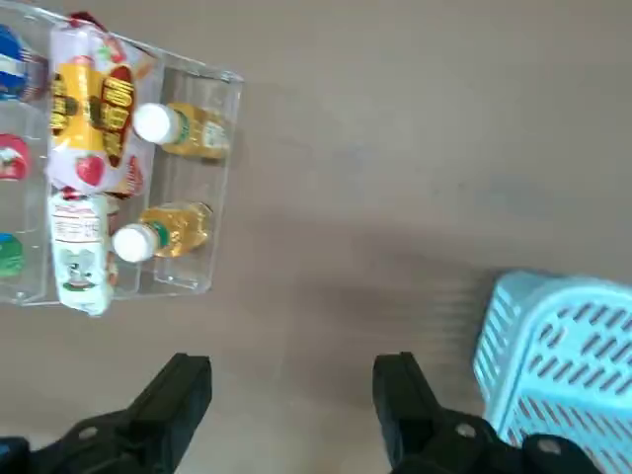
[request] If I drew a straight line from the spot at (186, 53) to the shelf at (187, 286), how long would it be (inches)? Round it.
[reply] 13 in
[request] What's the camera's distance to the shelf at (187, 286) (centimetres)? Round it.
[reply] 59 cm
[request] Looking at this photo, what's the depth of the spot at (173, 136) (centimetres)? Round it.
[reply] 40 cm
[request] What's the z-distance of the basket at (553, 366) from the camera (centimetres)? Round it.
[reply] 55 cm
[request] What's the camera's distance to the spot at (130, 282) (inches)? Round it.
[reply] 20 in
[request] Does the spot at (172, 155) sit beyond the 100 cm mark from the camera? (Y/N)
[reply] N
